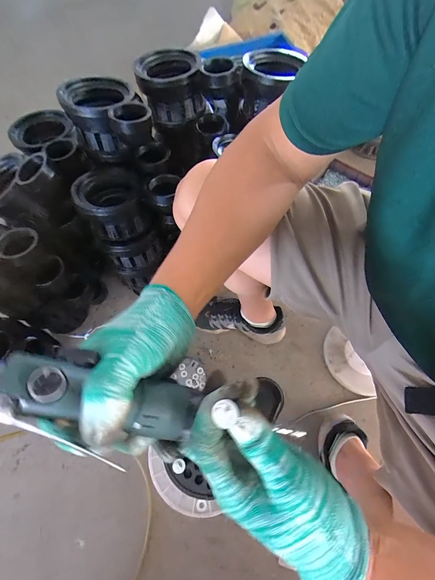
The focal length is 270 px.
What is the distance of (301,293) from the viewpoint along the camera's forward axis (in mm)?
436

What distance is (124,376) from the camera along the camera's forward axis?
170 mm

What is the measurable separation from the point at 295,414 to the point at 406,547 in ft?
1.656

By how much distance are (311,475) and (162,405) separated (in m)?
0.112

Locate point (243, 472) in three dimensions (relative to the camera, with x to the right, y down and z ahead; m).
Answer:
(0.018, 0.129, 0.183)

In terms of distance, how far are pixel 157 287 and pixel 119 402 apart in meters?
0.108

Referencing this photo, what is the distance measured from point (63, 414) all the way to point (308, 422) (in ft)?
2.088

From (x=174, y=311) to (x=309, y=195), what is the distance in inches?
10.81

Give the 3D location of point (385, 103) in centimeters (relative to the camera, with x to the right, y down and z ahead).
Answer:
(13.2, -14.5, 20.9)

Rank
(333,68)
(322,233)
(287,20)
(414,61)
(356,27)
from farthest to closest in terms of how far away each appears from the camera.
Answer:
(287,20) > (322,233) > (333,68) > (356,27) > (414,61)

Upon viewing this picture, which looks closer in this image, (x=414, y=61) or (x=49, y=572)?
(x=414, y=61)

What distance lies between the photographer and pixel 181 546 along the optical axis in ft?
1.935

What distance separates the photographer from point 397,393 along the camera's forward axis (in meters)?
0.353

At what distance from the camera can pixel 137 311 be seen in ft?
0.729

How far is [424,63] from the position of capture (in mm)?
175

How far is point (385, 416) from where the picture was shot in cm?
39.4

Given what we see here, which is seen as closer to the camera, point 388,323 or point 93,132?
point 388,323

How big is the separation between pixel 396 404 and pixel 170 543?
1.968 feet

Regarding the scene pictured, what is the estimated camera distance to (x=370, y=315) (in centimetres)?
37.9

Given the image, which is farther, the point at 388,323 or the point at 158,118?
the point at 158,118

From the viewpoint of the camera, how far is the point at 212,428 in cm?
18.1

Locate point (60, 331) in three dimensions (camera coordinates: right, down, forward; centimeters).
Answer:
(-45.3, 12.2, 78.0)

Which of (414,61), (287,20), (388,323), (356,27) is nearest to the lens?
(414,61)
